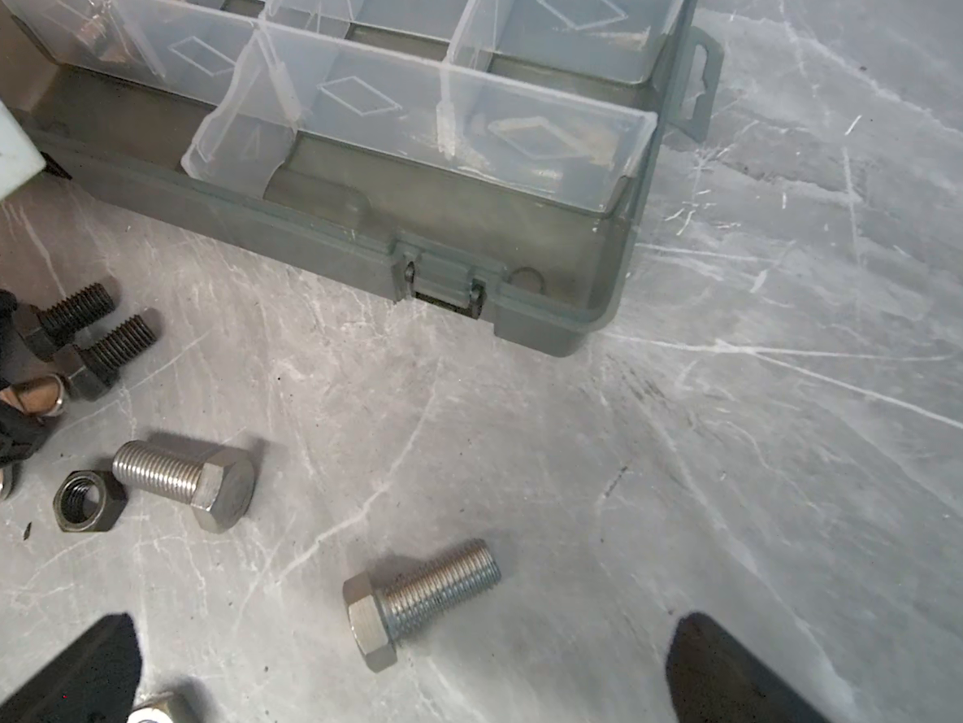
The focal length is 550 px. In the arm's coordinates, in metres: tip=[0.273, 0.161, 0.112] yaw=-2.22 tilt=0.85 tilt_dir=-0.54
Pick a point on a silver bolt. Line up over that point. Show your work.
Silver bolt: pixel (421, 601)
Where the gripper would land: (428, 603)
Offset right in the picture ~ -0.003 m
Offset up in the picture ~ 0.000 m
Picture right, in the arm's axes = (cos(yaw), sin(yaw)) = (cos(-2.22), sin(-2.22)) = (-0.605, -0.797)
Picture up, in the arm's axes = (-sin(yaw), cos(yaw)) = (0.797, -0.605)
Move = offset right * picture right + offset up * picture up = -0.003 * (-0.605, -0.797) + 0.000 * (0.797, -0.605) = (0.002, 0.002) m
Goal = tip + move = (0.273, 0.161) + (0.002, 0.002) = (0.275, 0.163) m
Length of the move = sqrt(0.002**2 + 0.002**2) = 0.003 m
Lined up already (within 0.02 m)? 0.003 < 0.02, so yes
